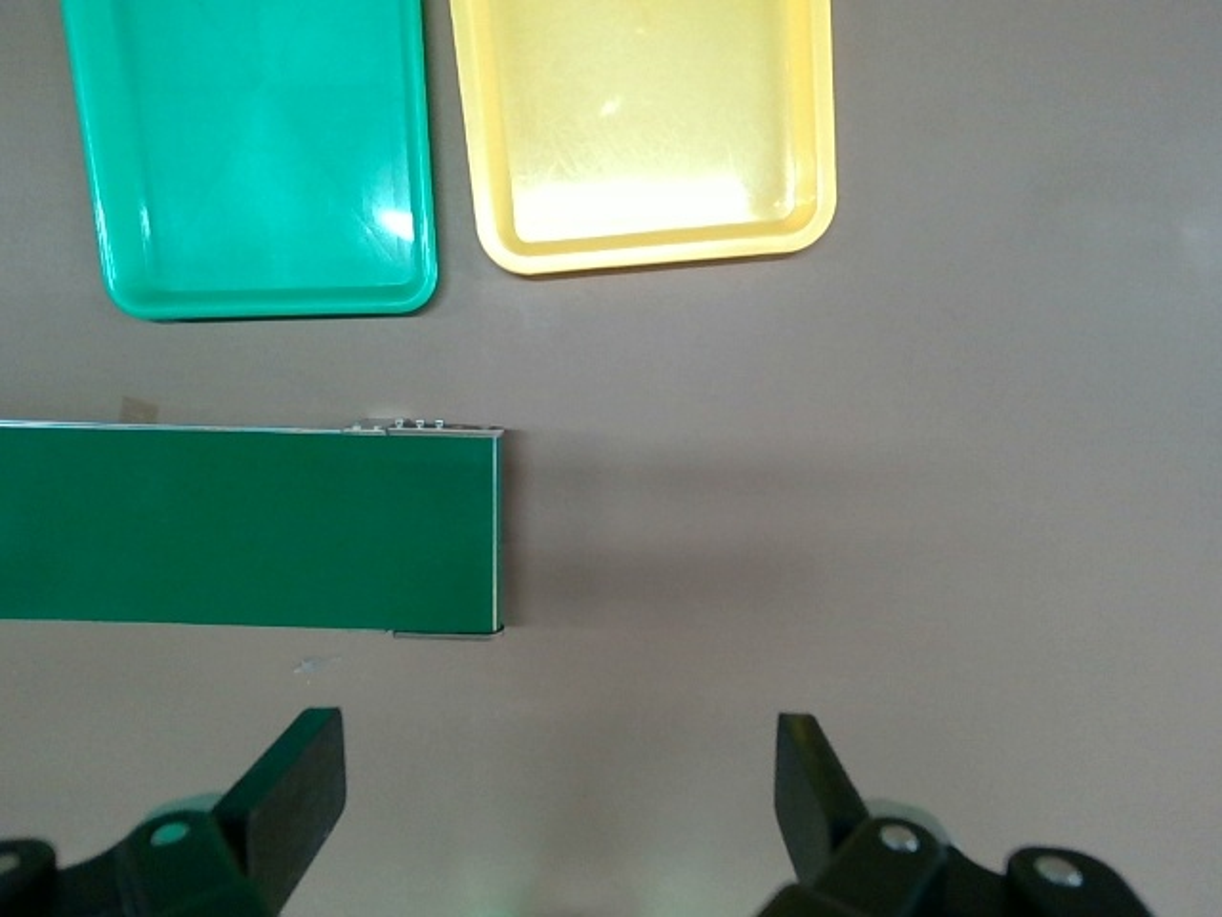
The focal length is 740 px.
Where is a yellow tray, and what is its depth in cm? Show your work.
Location: (646, 132)
Edges: (468, 137), (833, 126)
Apparent size = √((833 - 468)² + (137 - 126)²) = 365 px
Actual size ≈ 26.5 cm
Distance = focal length · actual size / apparent size = 740 · 26.5 / 365 = 53.7 cm
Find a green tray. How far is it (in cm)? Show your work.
Location: (256, 132)
Edges: (87, 161), (429, 150)
Apparent size = √((429 - 87)² + (161 - 150)²) = 342 px
Actual size ≈ 24.9 cm
Distance = focal length · actual size / apparent size = 740 · 24.9 / 342 = 53.9 cm
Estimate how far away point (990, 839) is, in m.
0.663
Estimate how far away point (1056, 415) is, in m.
0.592
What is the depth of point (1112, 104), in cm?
54.8
